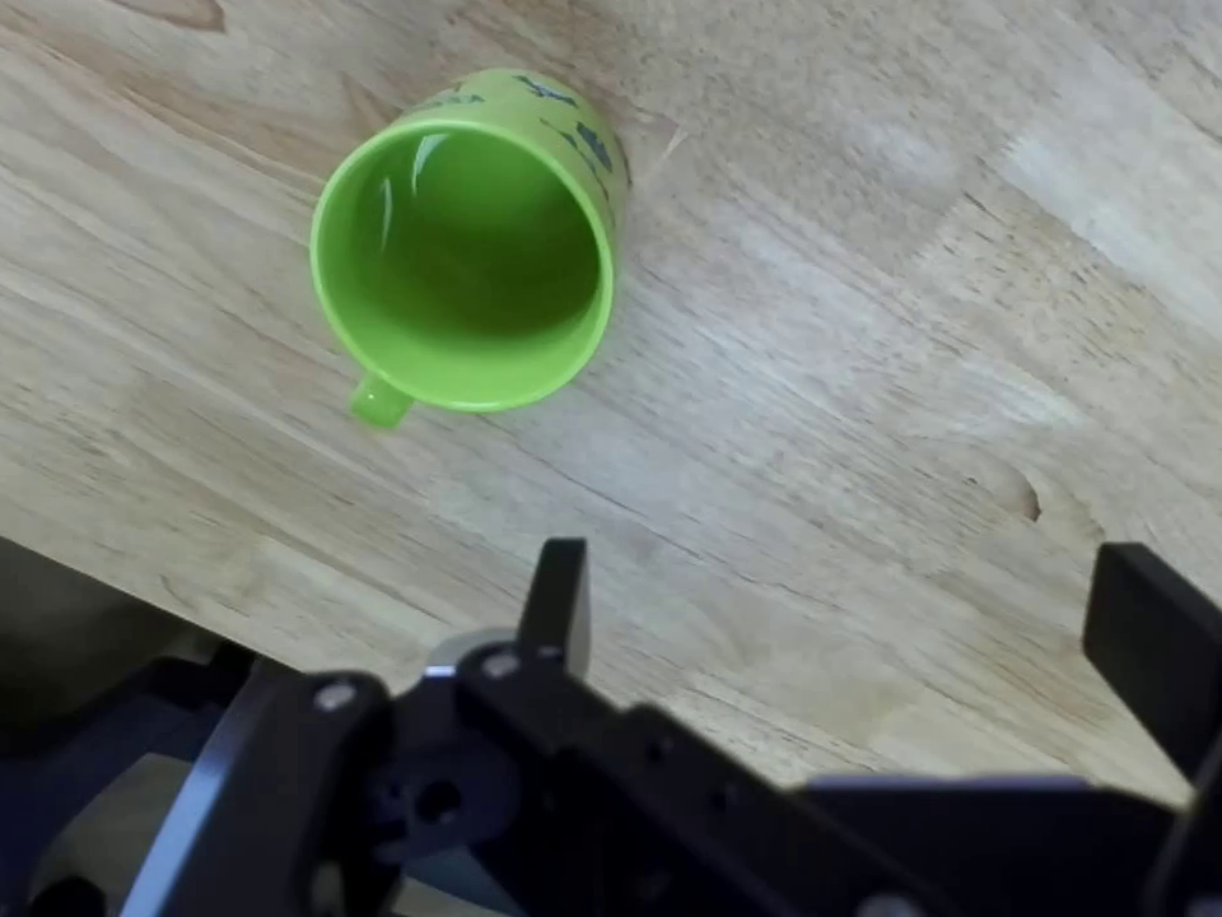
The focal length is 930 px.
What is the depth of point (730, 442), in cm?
39.8
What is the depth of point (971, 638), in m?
0.453
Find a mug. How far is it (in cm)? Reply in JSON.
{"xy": [469, 254], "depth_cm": 34.8}
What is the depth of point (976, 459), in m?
0.401
